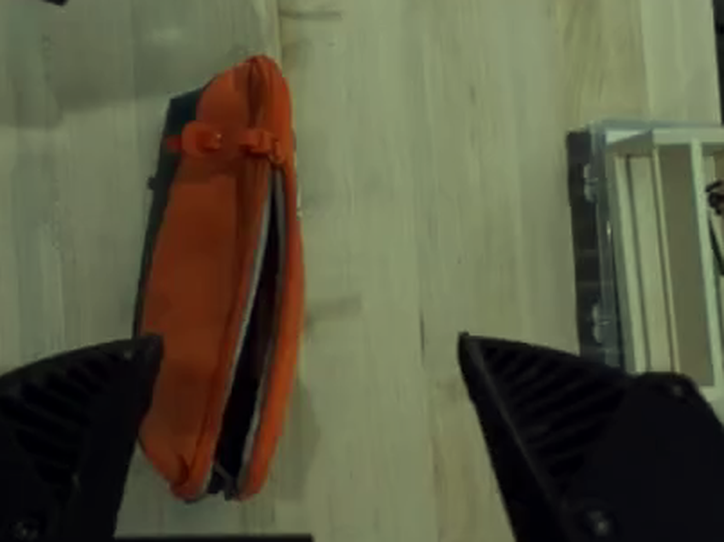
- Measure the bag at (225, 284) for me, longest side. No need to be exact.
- 22 cm
